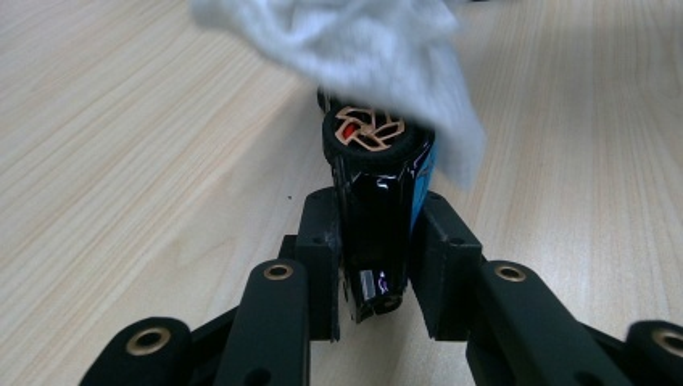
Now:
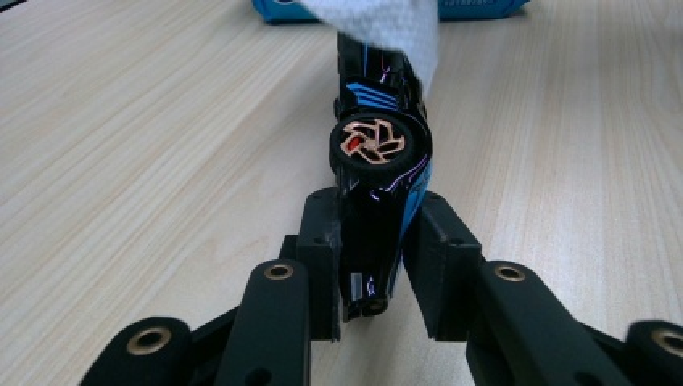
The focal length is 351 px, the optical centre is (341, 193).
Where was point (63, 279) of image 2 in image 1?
[20, 285]
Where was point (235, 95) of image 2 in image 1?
[210, 87]
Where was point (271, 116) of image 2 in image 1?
[245, 108]
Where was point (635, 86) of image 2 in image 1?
[630, 69]
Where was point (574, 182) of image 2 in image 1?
[561, 174]
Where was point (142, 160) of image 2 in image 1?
[110, 157]
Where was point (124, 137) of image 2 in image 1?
[93, 133]
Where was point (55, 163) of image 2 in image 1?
[19, 161]
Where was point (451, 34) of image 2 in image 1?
hidden
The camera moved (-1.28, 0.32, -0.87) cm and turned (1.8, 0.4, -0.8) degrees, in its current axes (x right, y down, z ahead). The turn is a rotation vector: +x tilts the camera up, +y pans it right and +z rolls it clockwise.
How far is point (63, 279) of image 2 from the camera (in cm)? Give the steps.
Match in image 1: (20, 285)
Lens distortion: small
Without the rotation = (20, 285) rotated by (-1.8, -0.4, 0.8) degrees = (11, 293)
Parallax in x = 11 − 63 = -52 px
Pixels from centre = 11 − 341 = -330 px
Depth = (focal length × move right − pixels from centre × move ahead) / parallax = (351 × (-1.28) − (-330) × (-0.87)) / (-52) = (-449.28 − 287.1) / (-52) = -736.38 / (-52) = 14.2 cm
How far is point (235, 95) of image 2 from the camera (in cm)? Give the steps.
Match in image 1: (210, 87)
Lens distortion: small
Without the rotation = (210, 87) rotated by (-1.8, -0.4, 0.8) degrees = (210, 97)
Parallax in x = 210 − 235 = -25 px
Pixels from centre = 210 − 341 = -131 px
Depth = (focal length × move right − pixels from centre × move ahead) / parallax = (351 × (-1.28) − (-131) × (-0.87)) / (-25) = (-449.28 − 113.97) / (-25) = -563.25 / (-25) = 22.5 cm
